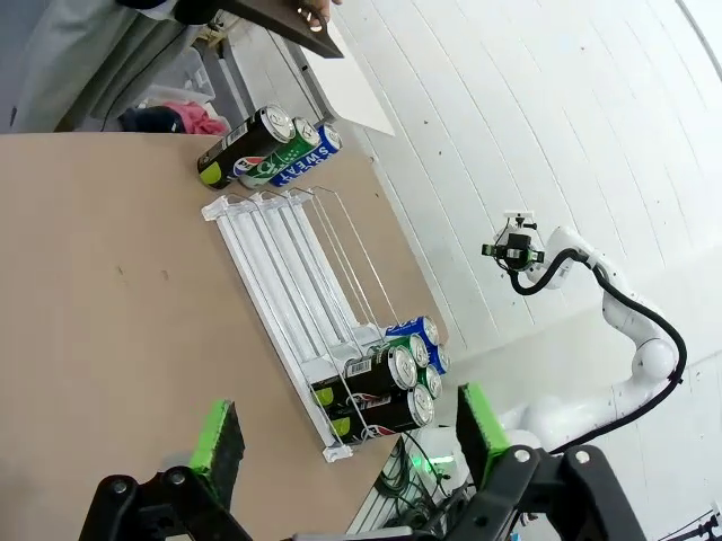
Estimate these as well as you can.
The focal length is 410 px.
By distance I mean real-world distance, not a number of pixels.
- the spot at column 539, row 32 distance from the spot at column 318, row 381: 1.99 m.
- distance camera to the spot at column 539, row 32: 1.64 m.
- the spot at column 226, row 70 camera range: 2.28 m.
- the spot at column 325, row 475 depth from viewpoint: 0.50 m.
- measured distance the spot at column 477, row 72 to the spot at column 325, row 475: 1.94 m.
